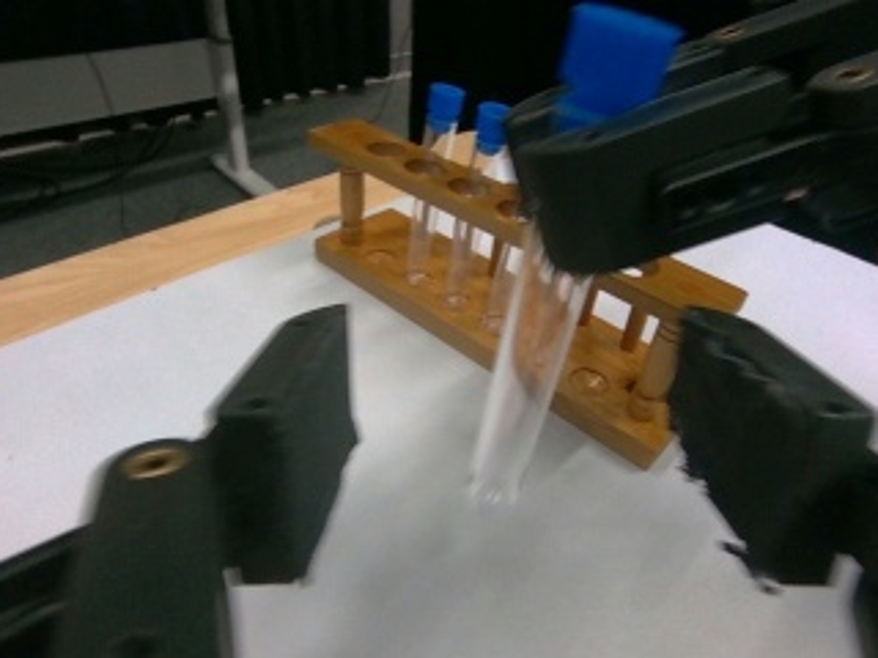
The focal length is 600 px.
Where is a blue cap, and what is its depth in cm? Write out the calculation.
Location: (621, 45)
Edges: (564, 62), (660, 84)
Apparent span = sqrt((660 - 564)^2 + (84 - 62)^2) = 98 px
Real span ≈ 1.5 cm
Depth = focal length * real span / apparent span = 600 * 1.5 / 98 = 9.2 cm
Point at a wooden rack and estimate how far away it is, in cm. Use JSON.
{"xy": [618, 371], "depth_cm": 30.4}
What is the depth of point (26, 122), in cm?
139.9
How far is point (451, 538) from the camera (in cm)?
23.9
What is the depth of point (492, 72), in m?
1.317
